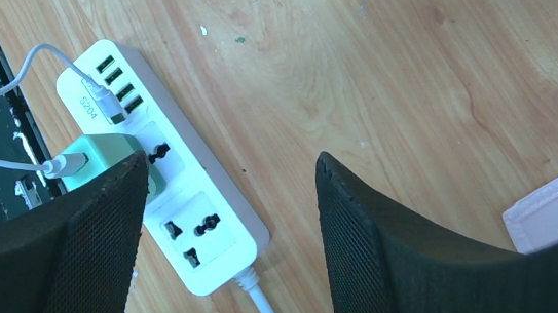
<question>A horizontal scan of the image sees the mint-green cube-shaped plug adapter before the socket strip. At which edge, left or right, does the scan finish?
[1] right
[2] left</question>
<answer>[1]</answer>
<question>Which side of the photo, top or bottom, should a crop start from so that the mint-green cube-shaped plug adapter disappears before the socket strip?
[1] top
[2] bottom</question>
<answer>[1]</answer>
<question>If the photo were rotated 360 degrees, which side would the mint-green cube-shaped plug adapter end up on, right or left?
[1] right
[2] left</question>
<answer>[2]</answer>
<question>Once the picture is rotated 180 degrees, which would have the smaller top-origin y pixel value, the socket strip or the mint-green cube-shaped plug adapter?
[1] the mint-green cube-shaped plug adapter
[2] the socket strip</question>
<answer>[2]</answer>
